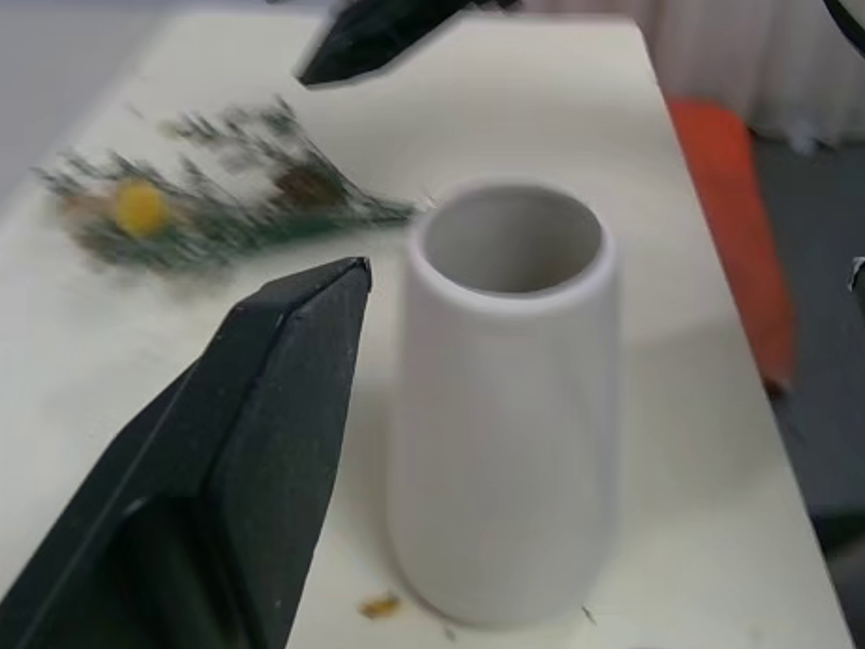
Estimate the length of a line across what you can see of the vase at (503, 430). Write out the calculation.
Real size ≈ 14.1 cm
Edge pixels: (503, 179), (503, 625)
Size in pixels = 625 - 179 = 446 px
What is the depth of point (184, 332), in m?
0.338
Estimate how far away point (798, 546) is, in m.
0.264
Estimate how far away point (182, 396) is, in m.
0.066
